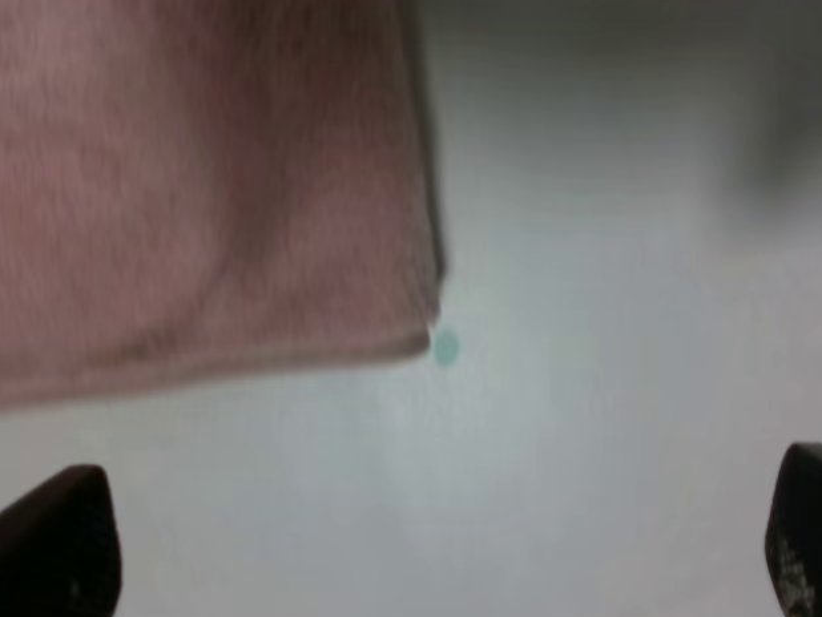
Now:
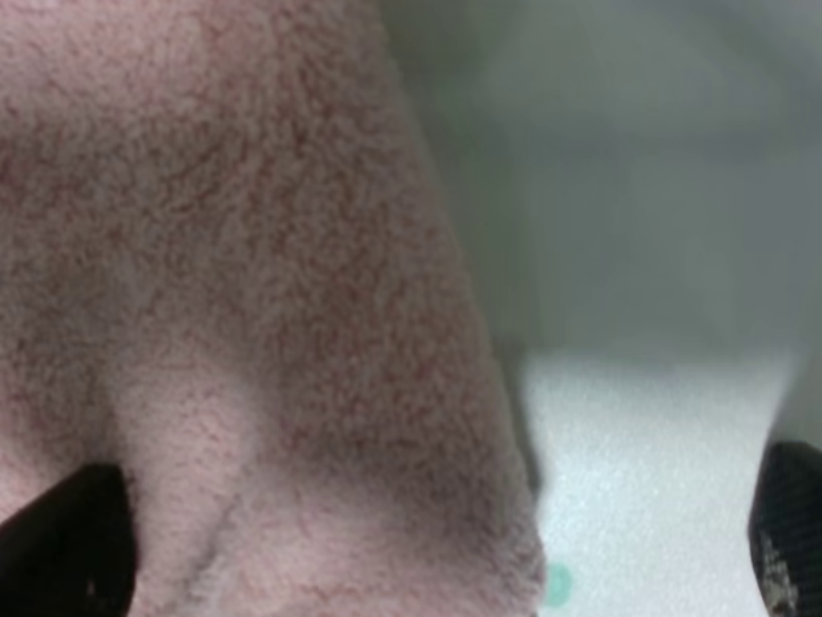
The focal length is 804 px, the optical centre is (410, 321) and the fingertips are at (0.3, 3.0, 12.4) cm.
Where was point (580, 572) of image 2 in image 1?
[468, 341]
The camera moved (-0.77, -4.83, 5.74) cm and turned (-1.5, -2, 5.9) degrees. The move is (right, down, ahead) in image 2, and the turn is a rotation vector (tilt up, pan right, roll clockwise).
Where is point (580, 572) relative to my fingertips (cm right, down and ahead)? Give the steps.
Same point in image 1: (468, 341)
Lens distortion: small
With the camera's turn undone = (468, 341) rotated by (1.5, 2, -5.9) degrees = (497, 312)
Shift in y = 312 - 572 = -260 px
Pixels from centre = 312 - 321 = -9 px
Depth = (focal length * move down - pixels from centre * move ahead) / shift = (804 * (-4.83) - (-9) * 5.74) / (-260) = (-3883.32 - (-51.66)) / (-260) = -3831.66 / (-260) = 14.7 cm
Right of the camera = (x - centre x) * depth / focal length = (580 - 410) * 14.7 / 804 = 3.1 cm
Down from the camera = (y - centre y) * depth / focal length = (572 - 321) * 14.7 / 804 = 4.6 cm
Offset = (right, down, depth) - fingertips = (3.1, 4.6, 14.7) - (0.3, 3.0, 12.4) = (2.8, 1.6, 2.3) cm
Would closing now pinch that exact spot? no
